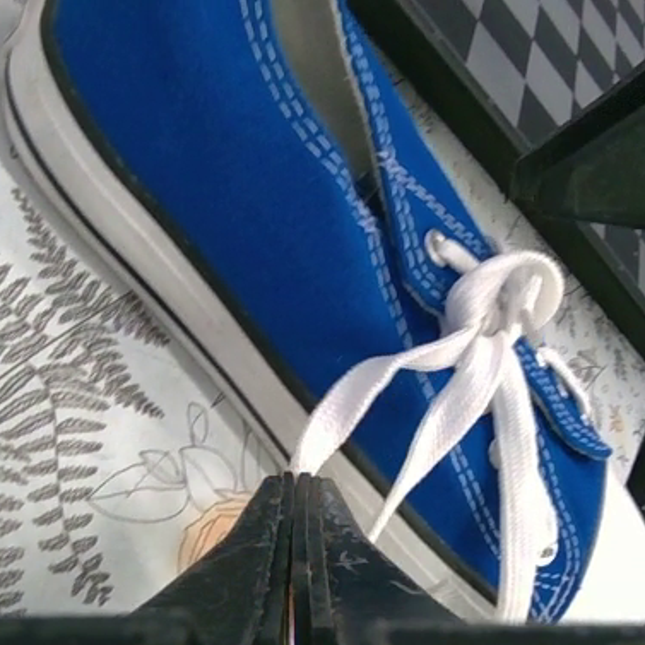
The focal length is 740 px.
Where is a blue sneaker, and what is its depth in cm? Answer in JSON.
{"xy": [216, 136], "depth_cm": 15.0}
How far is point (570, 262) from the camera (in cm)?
35.1
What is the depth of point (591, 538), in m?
0.216
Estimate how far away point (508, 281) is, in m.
0.177
